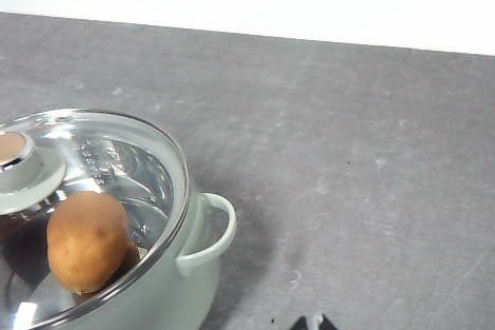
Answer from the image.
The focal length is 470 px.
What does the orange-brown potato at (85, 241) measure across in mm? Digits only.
69

